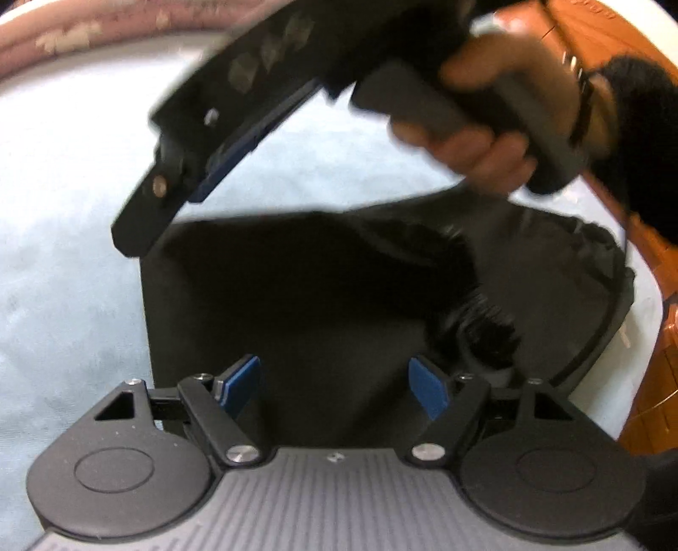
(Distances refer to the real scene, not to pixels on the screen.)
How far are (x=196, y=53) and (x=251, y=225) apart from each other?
1.661ft

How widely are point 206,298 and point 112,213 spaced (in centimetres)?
12.1

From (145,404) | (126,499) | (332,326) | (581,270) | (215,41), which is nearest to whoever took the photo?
(126,499)

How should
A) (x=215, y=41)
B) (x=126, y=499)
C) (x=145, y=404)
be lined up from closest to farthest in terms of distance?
(x=126, y=499) → (x=145, y=404) → (x=215, y=41)

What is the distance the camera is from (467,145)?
0.364 feet

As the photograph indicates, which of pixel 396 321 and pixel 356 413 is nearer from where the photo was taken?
pixel 356 413

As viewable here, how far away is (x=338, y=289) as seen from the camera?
8.37 inches

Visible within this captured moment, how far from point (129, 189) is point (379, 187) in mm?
240

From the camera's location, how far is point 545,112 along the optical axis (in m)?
0.095

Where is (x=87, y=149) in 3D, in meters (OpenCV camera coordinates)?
(-0.260, -0.142, 0.227)

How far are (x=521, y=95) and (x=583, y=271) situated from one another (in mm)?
381

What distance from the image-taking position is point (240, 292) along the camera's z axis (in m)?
0.186

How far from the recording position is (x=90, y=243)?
17.8 cm

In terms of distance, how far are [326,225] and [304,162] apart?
109mm

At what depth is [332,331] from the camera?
195 mm

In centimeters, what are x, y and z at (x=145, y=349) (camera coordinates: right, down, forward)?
(-11.1, 3.7, 15.6)

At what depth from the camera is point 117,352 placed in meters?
0.148

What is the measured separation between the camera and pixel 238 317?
0.590ft

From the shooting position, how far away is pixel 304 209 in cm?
25.9

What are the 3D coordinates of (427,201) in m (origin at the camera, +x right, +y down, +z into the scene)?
(0.092, -0.085, 0.304)

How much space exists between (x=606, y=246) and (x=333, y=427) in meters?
0.517

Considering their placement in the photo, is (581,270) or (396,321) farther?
(581,270)

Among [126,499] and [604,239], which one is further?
[604,239]
